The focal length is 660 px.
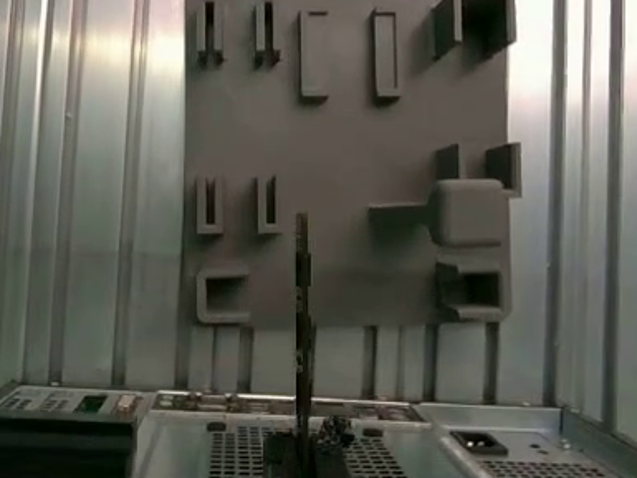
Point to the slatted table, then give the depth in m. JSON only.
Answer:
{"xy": [67, 199], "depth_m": 0.399}

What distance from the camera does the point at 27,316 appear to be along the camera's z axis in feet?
1.303

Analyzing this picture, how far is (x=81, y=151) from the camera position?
39.9 cm

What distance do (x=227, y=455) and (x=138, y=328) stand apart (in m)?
0.130

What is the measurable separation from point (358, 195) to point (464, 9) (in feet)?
0.431

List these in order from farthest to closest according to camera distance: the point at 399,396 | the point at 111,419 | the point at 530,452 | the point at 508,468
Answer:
the point at 399,396, the point at 530,452, the point at 508,468, the point at 111,419

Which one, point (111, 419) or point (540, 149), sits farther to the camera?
point (540, 149)

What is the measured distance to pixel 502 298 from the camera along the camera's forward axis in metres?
0.395

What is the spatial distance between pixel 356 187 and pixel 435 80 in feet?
0.284

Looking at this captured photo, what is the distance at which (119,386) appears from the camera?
40.6 centimetres

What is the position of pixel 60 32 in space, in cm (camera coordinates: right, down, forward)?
(-16.4, -13.1, 39.5)

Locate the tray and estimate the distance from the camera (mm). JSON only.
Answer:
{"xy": [346, 81], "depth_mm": 415}

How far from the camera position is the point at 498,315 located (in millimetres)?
393

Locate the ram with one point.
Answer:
[300,313]

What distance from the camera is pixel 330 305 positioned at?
0.418 m

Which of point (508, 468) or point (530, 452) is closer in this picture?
point (508, 468)

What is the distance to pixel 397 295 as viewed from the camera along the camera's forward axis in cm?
42.4

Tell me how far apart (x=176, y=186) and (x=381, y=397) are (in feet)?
0.613

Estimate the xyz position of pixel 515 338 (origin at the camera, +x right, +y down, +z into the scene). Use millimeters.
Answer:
(126, 63, 441)

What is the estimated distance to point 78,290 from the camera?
40.1 centimetres
